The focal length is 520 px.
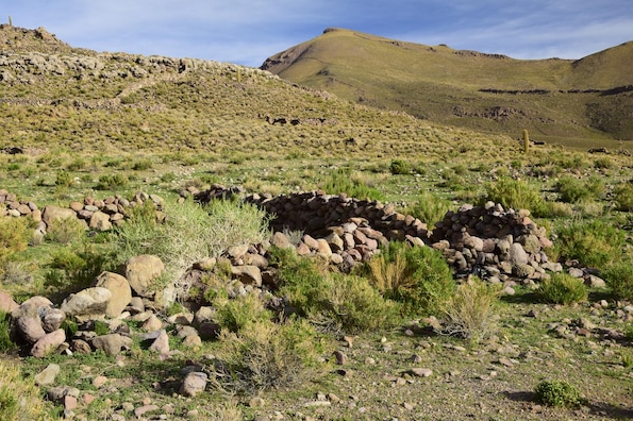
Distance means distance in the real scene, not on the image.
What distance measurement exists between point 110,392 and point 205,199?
38.7 ft

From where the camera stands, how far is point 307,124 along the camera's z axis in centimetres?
4372

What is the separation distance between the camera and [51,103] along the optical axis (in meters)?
41.8

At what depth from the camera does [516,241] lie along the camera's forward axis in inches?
369

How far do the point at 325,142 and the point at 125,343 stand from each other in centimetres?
3037

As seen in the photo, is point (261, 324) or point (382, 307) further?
point (382, 307)

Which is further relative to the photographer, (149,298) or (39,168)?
(39,168)

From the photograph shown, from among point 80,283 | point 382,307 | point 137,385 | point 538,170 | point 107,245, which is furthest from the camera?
point 538,170

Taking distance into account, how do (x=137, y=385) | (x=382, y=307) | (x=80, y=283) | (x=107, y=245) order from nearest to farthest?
(x=137, y=385) < (x=382, y=307) < (x=80, y=283) < (x=107, y=245)

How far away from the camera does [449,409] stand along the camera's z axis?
14.2 feet

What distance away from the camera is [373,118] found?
49.3m

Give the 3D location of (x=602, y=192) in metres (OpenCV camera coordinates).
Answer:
(8.29, -0.51, 15.00)

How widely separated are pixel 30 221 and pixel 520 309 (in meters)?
9.99

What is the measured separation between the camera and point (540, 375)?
4.99 meters

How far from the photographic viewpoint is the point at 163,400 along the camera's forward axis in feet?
14.5

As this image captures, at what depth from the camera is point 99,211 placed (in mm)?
12988

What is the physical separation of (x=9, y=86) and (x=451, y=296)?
159 ft

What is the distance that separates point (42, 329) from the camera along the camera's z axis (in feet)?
18.0

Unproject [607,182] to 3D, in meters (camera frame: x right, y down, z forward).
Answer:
(9.75, -0.94, 17.30)

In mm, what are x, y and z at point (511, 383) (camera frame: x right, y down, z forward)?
(1816, 1613, 4830)

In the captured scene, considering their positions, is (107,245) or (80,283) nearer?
(80,283)

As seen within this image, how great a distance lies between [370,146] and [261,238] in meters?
25.8

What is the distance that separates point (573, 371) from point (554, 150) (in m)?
29.5
